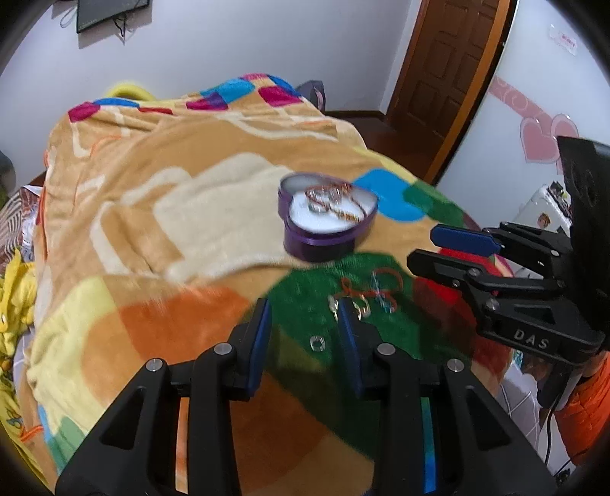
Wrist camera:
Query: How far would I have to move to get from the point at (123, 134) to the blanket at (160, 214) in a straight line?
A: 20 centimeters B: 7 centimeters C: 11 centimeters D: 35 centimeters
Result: D
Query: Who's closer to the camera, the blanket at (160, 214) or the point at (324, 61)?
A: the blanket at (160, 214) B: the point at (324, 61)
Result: A
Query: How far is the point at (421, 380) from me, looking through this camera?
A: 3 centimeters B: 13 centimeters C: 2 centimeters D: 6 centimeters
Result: D
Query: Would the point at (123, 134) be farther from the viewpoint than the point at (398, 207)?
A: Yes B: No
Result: A
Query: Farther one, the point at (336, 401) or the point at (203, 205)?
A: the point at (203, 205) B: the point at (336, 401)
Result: A
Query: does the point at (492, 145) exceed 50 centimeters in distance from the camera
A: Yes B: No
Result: A
